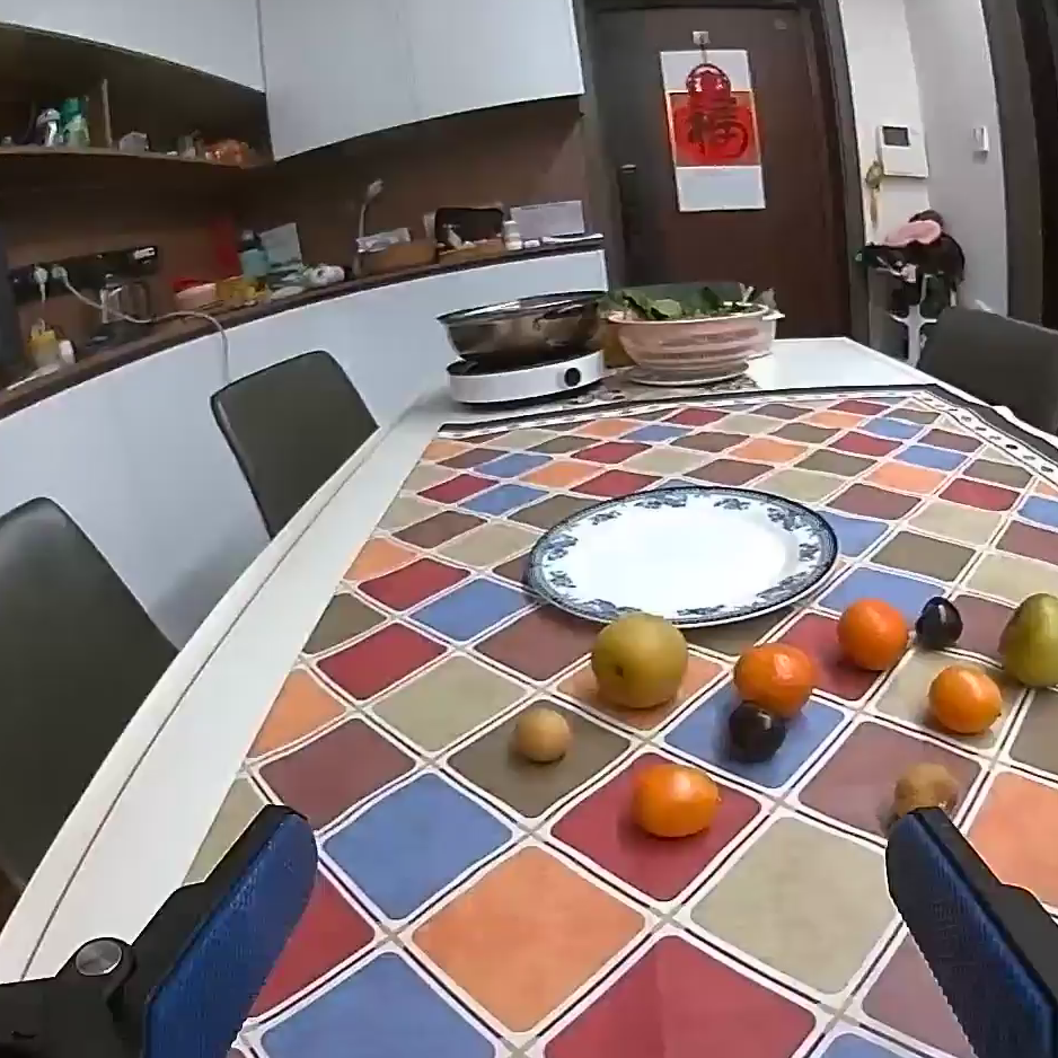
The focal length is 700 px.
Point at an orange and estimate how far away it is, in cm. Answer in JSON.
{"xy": [675, 798], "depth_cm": 27.0}
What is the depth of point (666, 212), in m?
2.27
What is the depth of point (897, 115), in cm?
189.0
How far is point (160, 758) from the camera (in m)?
0.36
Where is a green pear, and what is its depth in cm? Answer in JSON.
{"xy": [1045, 640], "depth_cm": 30.2}
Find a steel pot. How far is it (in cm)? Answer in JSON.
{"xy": [555, 325], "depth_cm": 93.3}
